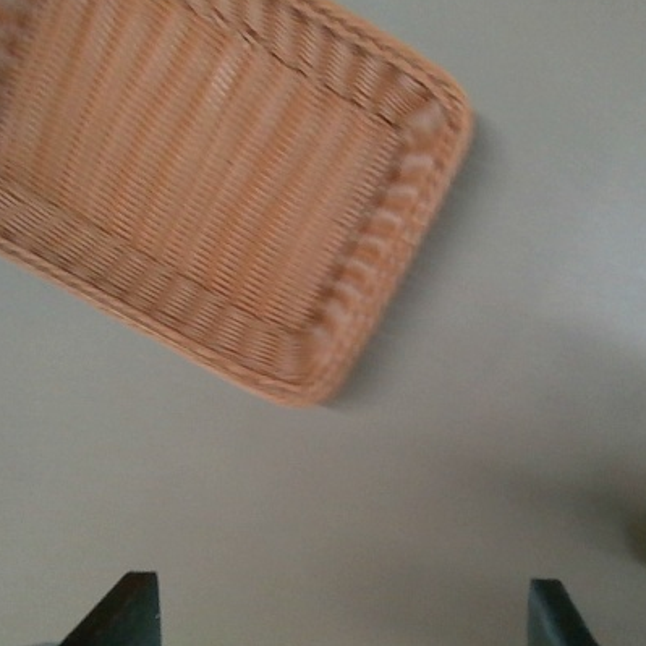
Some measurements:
Question: Can you tell how far the brown basket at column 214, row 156 is from the camera?
Answer: 45.9 centimeters

Question: In the gripper's own coordinates, how far up or down is the brown basket from its approach axis?
Answer: up 19.6 centimeters

Question: Estimate the left/right move needed to align the gripper with the brown basket.
Answer: left 11.5 centimeters

